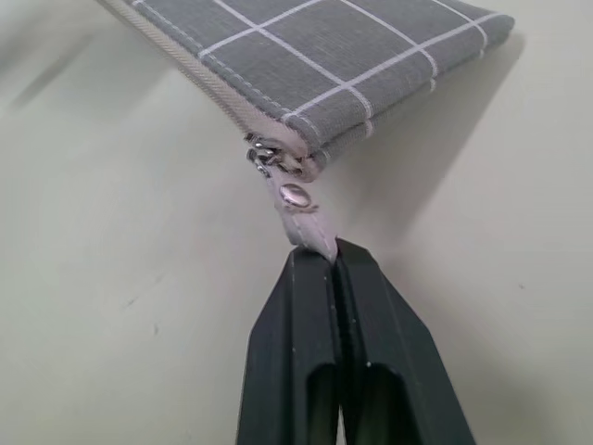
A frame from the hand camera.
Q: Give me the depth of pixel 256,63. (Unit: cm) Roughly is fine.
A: 11 cm
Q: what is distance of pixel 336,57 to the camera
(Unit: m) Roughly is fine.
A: 0.11 m
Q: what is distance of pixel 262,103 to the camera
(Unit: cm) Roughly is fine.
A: 10 cm
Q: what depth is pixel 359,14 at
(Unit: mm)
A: 131 mm
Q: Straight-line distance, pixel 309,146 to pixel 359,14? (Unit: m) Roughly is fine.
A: 0.07 m
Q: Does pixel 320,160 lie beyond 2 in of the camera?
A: Yep
